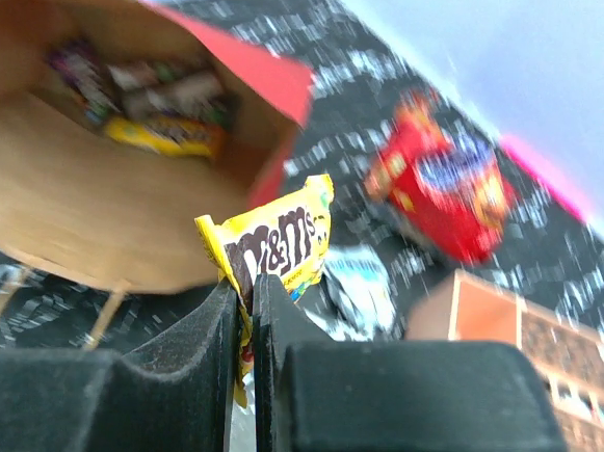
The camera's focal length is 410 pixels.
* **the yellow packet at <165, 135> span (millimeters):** 134
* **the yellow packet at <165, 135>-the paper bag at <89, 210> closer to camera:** paper bag
